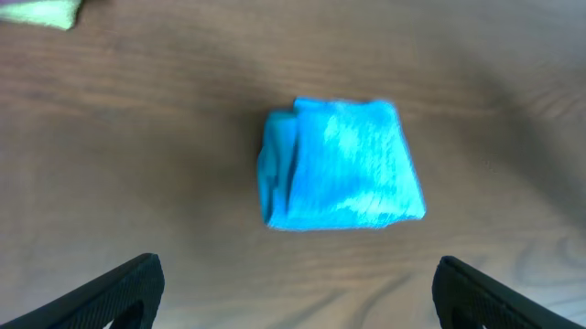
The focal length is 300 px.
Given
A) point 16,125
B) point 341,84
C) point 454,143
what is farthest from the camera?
point 454,143

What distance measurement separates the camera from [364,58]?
383 mm

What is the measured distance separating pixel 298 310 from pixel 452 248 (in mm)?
194

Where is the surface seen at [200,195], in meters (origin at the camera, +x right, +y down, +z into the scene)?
(-0.083, 0.026, 0.262)

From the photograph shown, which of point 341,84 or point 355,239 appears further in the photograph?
point 341,84

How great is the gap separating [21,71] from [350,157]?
29.0cm

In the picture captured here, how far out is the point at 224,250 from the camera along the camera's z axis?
25.4 cm

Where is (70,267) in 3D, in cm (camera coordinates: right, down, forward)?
(-16.4, 7.5, 21.5)

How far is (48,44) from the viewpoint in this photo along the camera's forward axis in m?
0.258

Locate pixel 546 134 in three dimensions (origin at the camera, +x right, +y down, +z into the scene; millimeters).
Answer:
(397, -48, 466)

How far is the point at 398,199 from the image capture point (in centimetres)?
27.6

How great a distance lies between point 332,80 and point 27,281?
0.329 m

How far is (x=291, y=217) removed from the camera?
0.843 ft

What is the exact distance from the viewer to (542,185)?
42.3cm

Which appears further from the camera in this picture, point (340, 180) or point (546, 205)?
point (546, 205)

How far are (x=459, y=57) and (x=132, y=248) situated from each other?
19.50 inches

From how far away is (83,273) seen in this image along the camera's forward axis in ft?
0.711

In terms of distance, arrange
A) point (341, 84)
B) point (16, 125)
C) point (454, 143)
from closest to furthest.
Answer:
point (16, 125) < point (341, 84) < point (454, 143)

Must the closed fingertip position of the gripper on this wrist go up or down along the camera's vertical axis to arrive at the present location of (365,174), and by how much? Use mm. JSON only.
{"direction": "up", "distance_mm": 25}

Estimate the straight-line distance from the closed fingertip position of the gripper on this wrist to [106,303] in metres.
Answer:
0.051

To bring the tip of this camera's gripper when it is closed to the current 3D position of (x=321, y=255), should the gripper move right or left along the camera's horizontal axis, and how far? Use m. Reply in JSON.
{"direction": "right", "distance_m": 0.026}

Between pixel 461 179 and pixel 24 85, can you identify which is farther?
pixel 461 179

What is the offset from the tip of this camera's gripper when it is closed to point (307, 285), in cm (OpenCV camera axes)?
(1.2, 7.5, 17.3)

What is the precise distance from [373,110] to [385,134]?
38 mm

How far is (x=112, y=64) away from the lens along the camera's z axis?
0.890 feet

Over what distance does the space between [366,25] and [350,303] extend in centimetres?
34.9

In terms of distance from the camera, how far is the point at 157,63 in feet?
0.939
